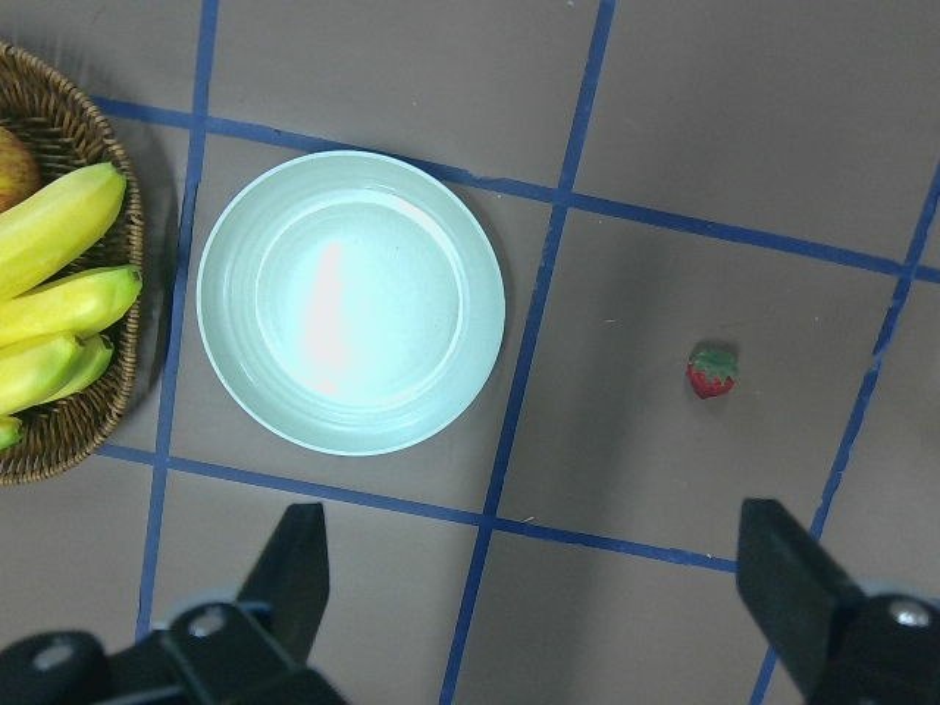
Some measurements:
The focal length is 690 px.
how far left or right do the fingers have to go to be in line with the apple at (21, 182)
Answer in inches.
Left 11.2 inches
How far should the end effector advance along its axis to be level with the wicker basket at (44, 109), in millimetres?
~289 millimetres
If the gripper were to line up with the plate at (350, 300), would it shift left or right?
Left
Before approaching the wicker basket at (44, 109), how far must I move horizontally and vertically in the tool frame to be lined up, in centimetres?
Left 28.8 centimetres and up 13.0 centimetres
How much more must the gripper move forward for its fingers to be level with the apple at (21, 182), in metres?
~0.254 metres
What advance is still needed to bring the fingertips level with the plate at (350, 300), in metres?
~0.302 metres
